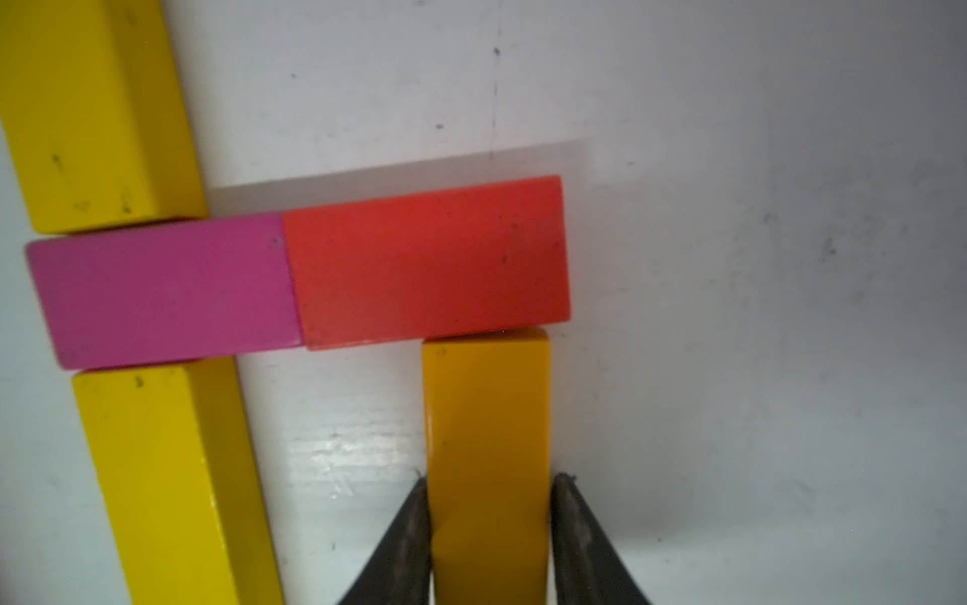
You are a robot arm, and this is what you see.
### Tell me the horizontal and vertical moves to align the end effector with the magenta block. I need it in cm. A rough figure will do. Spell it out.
Seven centimetres to the left, six centimetres up

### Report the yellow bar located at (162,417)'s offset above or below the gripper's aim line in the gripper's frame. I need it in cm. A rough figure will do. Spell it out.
Three centimetres up

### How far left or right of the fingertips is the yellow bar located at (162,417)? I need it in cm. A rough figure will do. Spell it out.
Eight centimetres to the left

